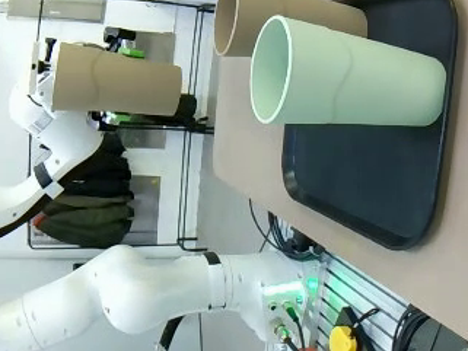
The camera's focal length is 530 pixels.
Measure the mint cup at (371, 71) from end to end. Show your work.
Real size ≈ 17.1 cm
Edge pixels: (251, 69), (445, 73)
Size in the image = √((445 − 251)² + (73 − 69)²) = 194 px
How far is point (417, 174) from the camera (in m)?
0.494
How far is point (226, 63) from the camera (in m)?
1.054
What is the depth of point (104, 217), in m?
3.958
